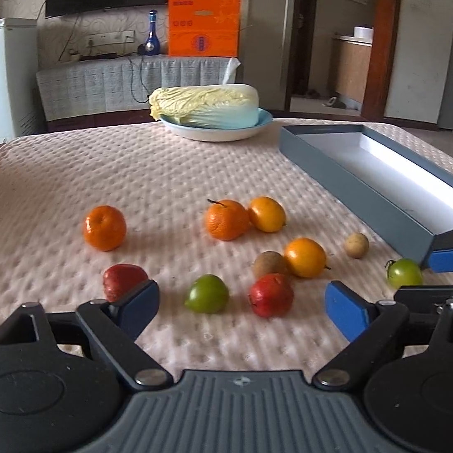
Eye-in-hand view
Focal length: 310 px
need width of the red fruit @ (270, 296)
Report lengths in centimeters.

3.0 centimeters

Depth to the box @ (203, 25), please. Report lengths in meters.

1.511 meters

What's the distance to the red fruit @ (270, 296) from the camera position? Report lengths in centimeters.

19.7 centimeters

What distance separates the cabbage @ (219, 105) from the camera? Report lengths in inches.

19.6 inches

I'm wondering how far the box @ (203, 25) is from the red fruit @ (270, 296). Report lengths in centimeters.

174.4 centimeters

